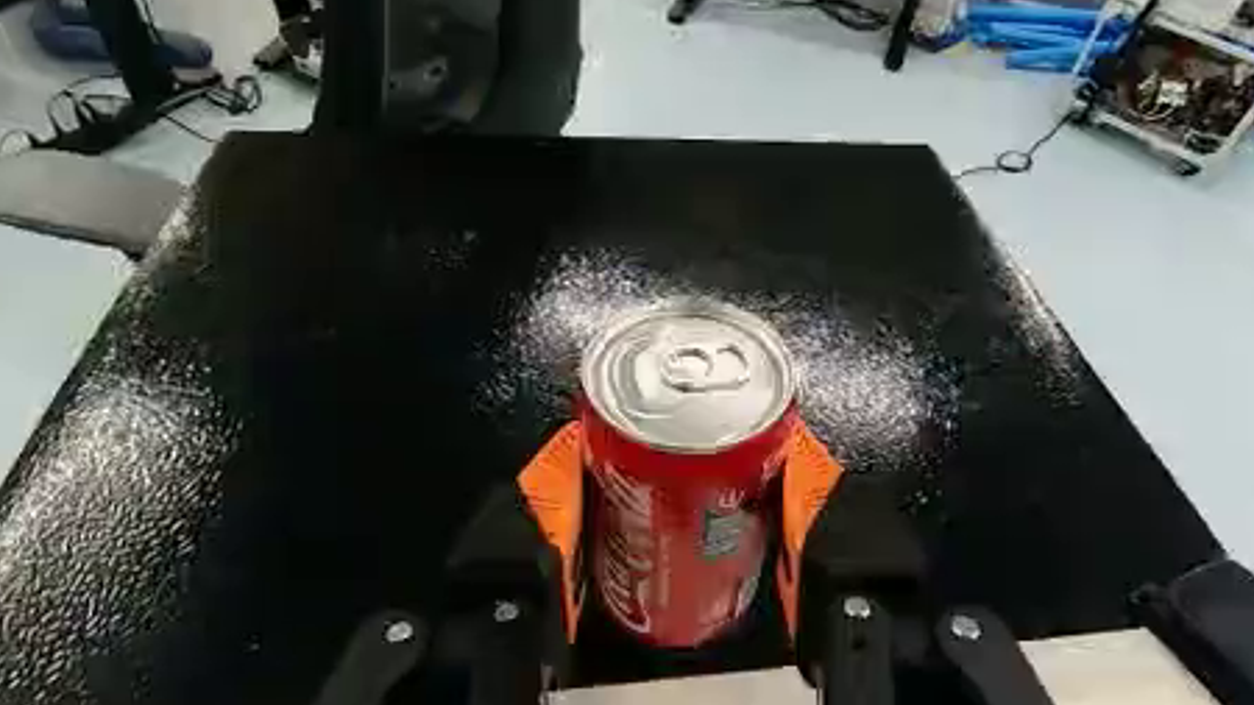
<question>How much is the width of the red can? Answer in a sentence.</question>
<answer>It measures about 4.5 centimeters.</answer>
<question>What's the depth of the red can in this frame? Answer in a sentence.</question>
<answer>That's 16.8 centimeters.</answer>
